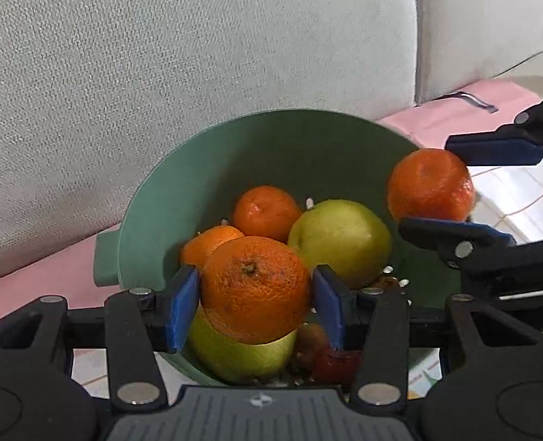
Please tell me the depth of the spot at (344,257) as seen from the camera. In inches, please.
9.5 inches

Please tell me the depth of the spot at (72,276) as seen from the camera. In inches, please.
11.5 inches

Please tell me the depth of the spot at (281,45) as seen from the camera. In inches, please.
13.0 inches

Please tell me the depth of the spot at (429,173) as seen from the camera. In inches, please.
6.9 inches

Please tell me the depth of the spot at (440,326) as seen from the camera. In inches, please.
3.8 inches

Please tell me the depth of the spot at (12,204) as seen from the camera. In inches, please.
11.4 inches

